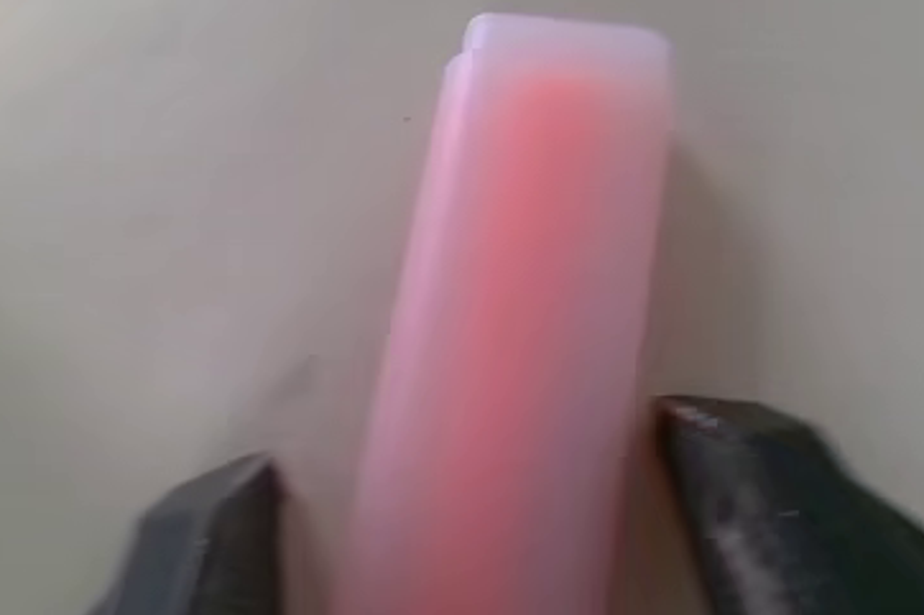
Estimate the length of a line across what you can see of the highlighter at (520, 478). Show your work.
Physical size: about 2.4 cm
Edges: (362, 452), (619, 495)
Size in pixels = sqrt((619 - 362)^2 + (495 - 452)^2) = 261 px
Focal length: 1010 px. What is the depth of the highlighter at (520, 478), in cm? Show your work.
Depth = focal length * physical size / size in pixels = 1010 * 2.4 / 261 = 9.3 cm
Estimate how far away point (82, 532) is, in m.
0.10
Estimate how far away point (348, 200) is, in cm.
11.0
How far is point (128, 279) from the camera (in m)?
0.11
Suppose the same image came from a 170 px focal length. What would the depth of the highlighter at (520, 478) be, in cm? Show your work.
Depth = focal length * physical size / size in pixels = 170 * 2.4 / 261 = 1.6 cm
